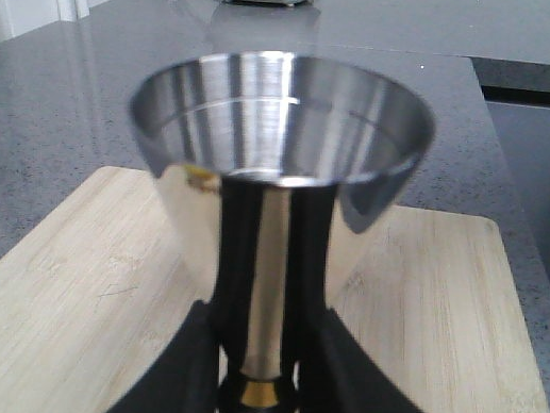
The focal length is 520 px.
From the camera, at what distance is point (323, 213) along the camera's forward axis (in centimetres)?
7.1

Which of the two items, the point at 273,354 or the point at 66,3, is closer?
the point at 273,354

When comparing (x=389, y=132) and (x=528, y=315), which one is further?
(x=528, y=315)

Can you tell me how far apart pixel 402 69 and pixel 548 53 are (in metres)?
0.24

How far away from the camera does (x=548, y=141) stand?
0.76 meters

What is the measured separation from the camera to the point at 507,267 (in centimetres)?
30.6

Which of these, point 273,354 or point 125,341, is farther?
point 125,341

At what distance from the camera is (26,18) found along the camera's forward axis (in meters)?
0.75

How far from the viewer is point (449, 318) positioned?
0.27 meters

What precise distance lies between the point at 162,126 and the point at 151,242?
0.23 metres

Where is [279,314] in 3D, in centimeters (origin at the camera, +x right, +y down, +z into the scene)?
(0.1, 1.8, 8.9)

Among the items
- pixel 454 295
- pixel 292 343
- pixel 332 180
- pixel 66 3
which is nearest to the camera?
pixel 332 180

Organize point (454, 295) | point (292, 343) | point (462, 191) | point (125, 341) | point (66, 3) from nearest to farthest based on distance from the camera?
point (292, 343), point (125, 341), point (454, 295), point (462, 191), point (66, 3)

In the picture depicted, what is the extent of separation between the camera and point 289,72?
10.2 cm

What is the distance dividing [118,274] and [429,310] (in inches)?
6.48

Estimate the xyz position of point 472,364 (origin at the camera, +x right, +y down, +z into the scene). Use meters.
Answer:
(0.089, 0.071, 0.244)

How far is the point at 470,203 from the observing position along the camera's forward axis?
396 millimetres

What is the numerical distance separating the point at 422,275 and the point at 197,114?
0.739ft

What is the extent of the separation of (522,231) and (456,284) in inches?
4.31

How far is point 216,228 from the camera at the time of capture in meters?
0.07

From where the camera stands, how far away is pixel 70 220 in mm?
325

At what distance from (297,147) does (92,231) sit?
9.50 inches

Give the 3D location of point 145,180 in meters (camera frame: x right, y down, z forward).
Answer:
(-0.092, -0.019, 0.371)
